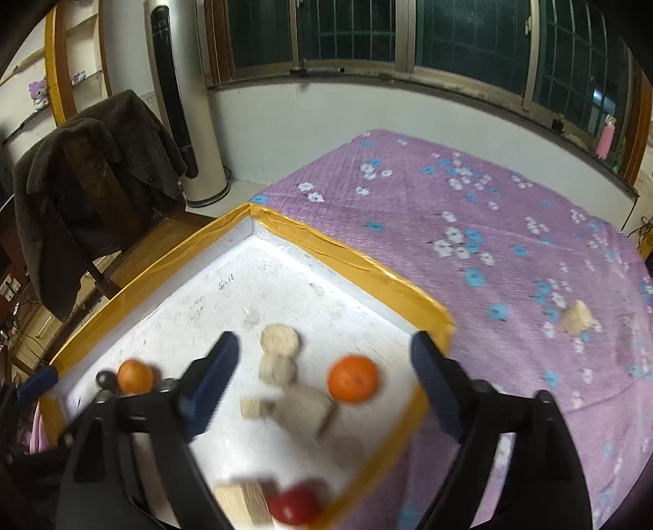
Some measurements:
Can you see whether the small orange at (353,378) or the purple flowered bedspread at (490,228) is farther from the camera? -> The purple flowered bedspread
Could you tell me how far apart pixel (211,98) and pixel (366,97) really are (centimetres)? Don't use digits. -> One hundred seventeen centimetres
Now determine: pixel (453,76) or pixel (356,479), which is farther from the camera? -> Pixel (453,76)
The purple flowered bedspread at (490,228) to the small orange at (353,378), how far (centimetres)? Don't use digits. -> Twenty-eight centimetres
